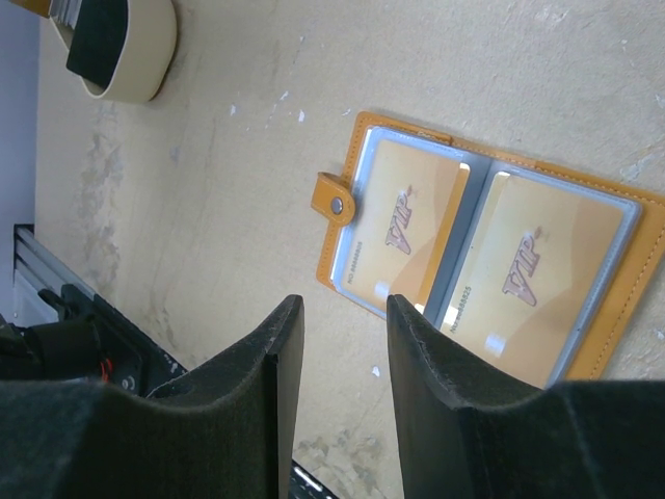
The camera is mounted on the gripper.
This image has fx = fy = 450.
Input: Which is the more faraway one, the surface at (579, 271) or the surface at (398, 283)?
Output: The surface at (398, 283)
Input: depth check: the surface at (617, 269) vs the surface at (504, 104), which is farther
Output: The surface at (504, 104)
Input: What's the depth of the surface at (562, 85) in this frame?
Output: 0.188 m
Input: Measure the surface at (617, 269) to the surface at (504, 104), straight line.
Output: 0.088 m
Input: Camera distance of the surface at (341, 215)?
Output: 0.247 m
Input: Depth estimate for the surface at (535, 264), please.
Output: 0.189 m
